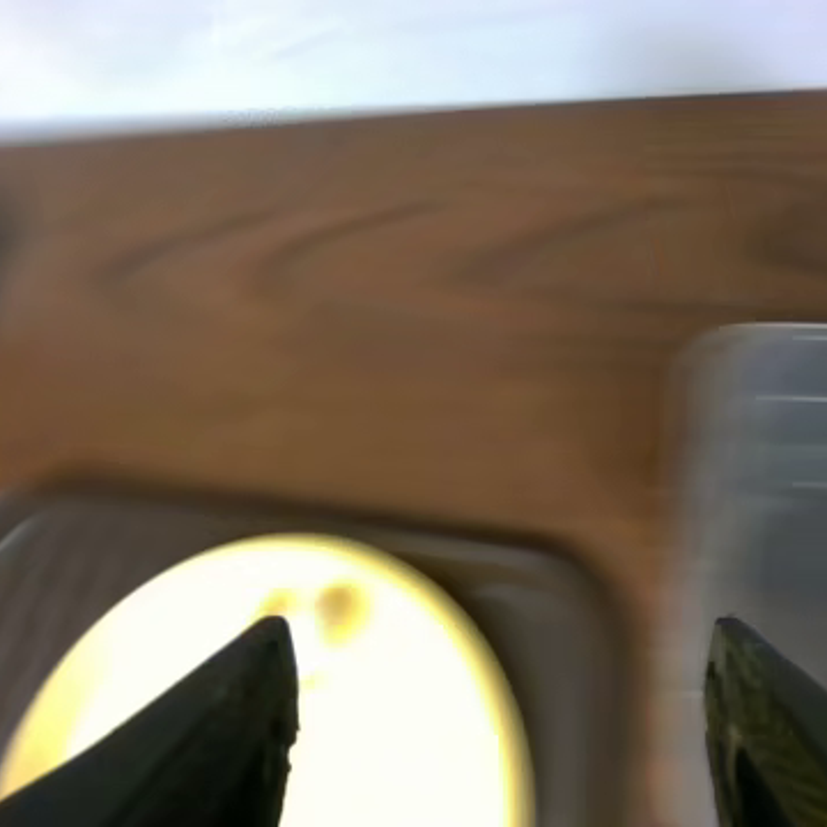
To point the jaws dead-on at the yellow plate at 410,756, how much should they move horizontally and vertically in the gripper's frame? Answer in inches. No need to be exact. Shift 1 in to the left and 6 in down.
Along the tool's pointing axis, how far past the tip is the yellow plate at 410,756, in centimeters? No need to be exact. 11 cm.
